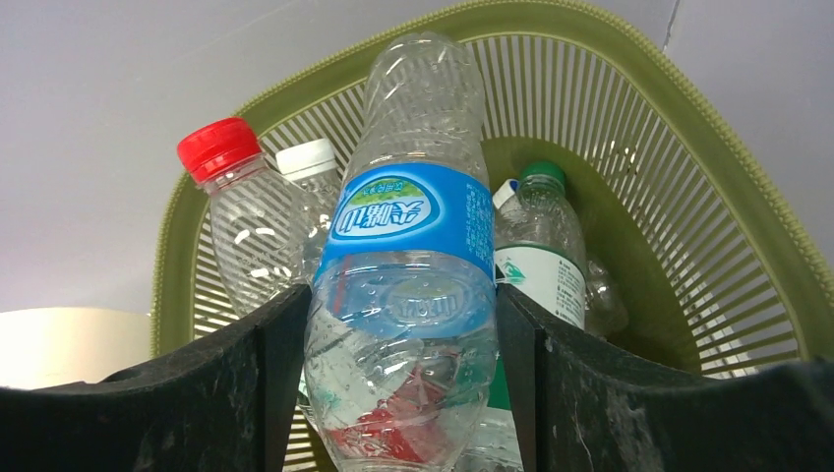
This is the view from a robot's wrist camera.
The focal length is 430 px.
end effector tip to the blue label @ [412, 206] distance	1.2 inches
